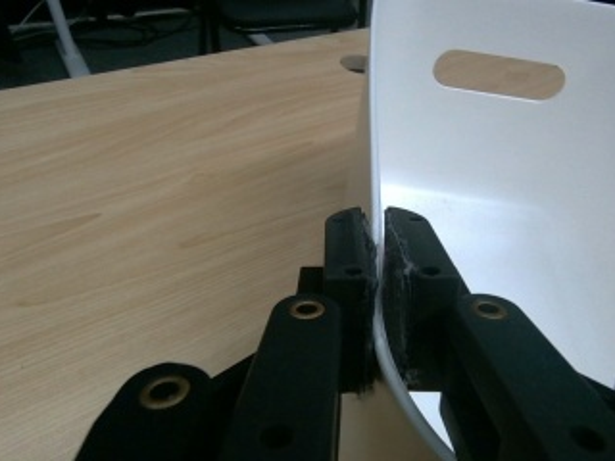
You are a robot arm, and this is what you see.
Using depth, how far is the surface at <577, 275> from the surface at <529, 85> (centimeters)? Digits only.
31.4
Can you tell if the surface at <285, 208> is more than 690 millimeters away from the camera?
no
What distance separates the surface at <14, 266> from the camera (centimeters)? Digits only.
25.9
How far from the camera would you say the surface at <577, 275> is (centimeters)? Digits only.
26.2
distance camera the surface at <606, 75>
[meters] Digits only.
0.244
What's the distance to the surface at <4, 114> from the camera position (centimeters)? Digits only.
36.5
